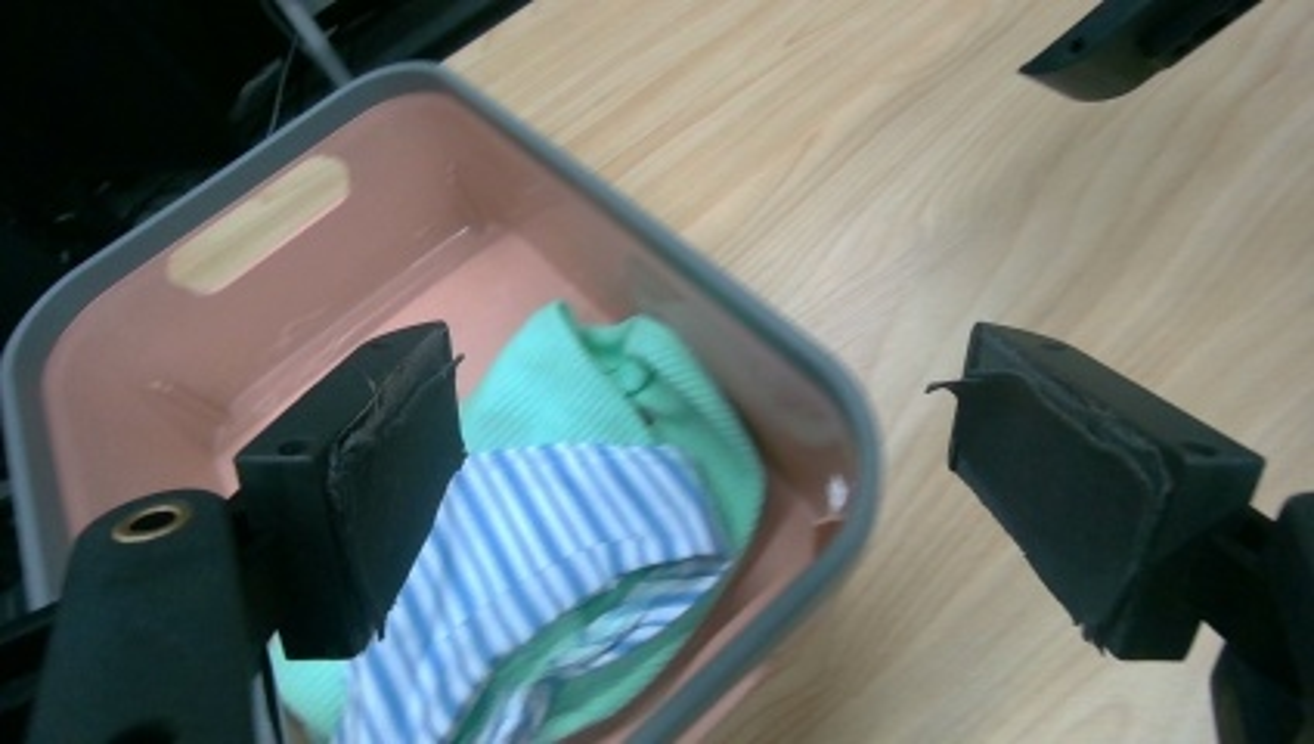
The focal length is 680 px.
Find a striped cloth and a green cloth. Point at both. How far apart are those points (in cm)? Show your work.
Striped cloth: pixel (562, 516), depth ≈ 22.5 cm
Green cloth: pixel (587, 382), depth ≈ 24.1 cm
Gap in the image plane ≈ 4.5 cm
Depth gap = 24.1 - 22.5 = 1.6 cm
Total distance = √(gap in the image plane² + depth gap²) = √(4.5² + 1.6²) = 4.8 cm
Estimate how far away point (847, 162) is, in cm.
31.1
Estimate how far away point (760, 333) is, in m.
0.17
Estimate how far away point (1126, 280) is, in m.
0.25
